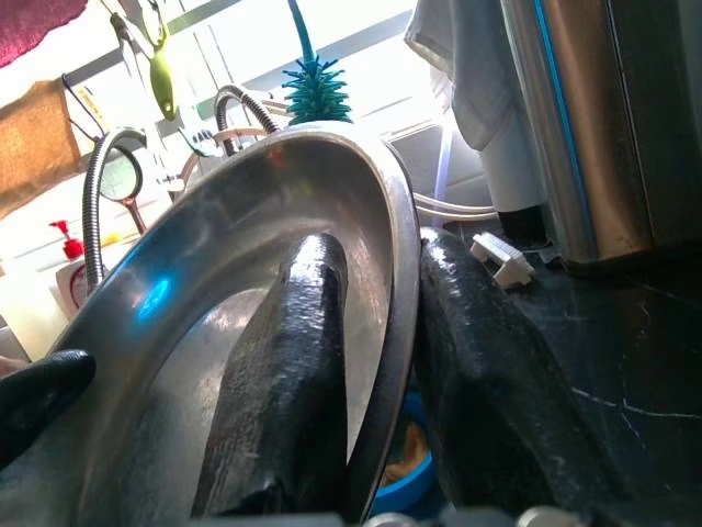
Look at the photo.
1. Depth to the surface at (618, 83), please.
26.1 cm
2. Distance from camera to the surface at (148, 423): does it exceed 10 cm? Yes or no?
Yes
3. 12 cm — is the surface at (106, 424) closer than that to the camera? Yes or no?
No
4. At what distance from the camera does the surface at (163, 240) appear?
22.0 cm
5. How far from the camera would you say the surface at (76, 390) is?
18.7 cm
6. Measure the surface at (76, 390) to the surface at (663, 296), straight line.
30.7 cm
